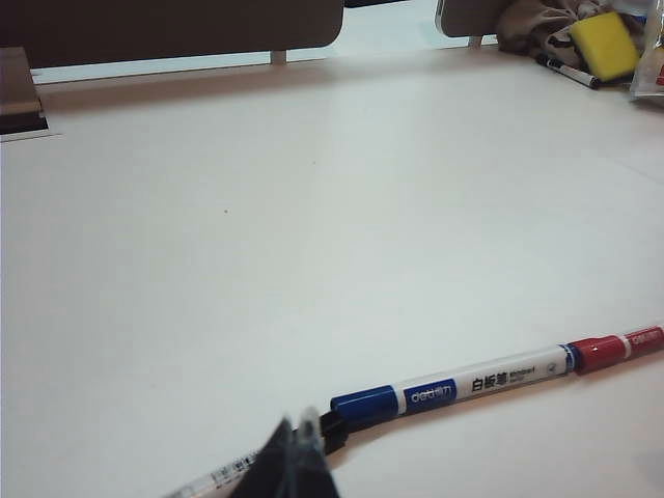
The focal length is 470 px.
point (525, 107) z-depth = 64 centimetres.
camera distance point (139, 180) minus point (639, 308) = 9 centimetres.
which nearer point (598, 330) vs point (397, 30) = Point (598, 330).
